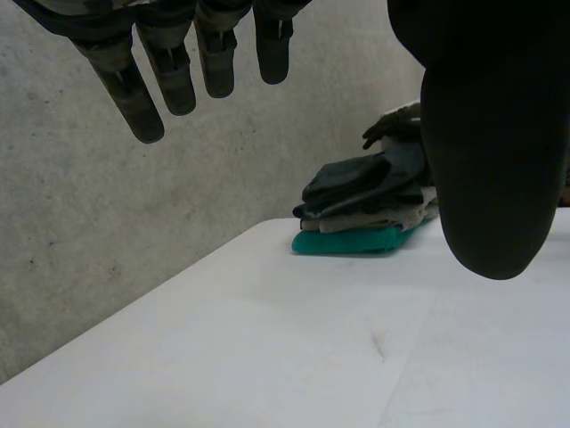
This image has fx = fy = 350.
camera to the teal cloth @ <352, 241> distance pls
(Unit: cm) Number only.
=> 59.7
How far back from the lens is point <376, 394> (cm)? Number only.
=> 32.6
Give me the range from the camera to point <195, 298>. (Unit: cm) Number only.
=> 62.4
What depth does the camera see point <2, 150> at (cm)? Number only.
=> 53.3
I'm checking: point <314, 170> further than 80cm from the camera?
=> yes
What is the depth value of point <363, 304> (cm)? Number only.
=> 47.1
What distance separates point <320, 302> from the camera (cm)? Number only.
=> 50.2
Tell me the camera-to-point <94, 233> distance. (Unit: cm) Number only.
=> 63.8
